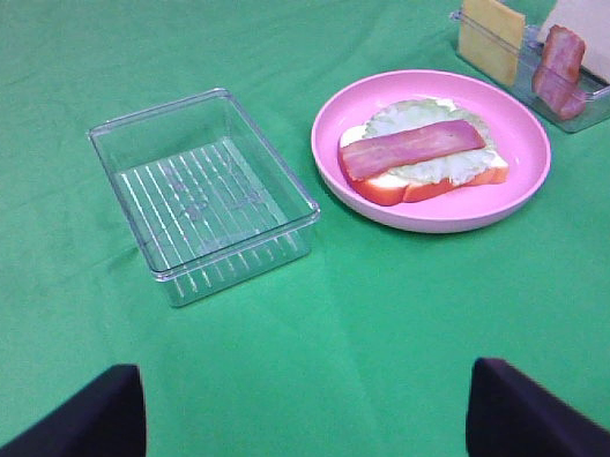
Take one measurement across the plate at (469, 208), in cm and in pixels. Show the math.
Actual size ≈ 20.7 cm
Opposite edges: (312, 151), (550, 151)
Size in pixels = 550 - 312 = 238 px
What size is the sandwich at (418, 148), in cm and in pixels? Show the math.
Actual size ≈ 14.3 cm
Opposite edges: (341, 166), (490, 133)
Size in pixels = sqrt((490 - 341)^2 + (166 - 133)^2) = 153 px
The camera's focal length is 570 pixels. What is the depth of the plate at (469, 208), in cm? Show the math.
Distance = focal length * actual size / size in pixels = 570 * 20.7 / 238 = 49.6 cm
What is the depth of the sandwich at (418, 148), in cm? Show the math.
Distance = focal length * actual size / size in pixels = 570 * 14.3 / 153 = 53.3 cm
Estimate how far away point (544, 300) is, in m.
0.434
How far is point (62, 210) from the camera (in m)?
0.504
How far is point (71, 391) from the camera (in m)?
0.390
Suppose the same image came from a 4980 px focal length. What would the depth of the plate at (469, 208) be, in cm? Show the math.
Distance = focal length * actual size / size in pixels = 4980 * 20.7 / 238 = 433.1 cm
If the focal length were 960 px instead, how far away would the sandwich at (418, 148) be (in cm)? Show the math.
Distance = focal length * actual size / size in pixels = 960 * 14.3 / 153 = 89.7 cm
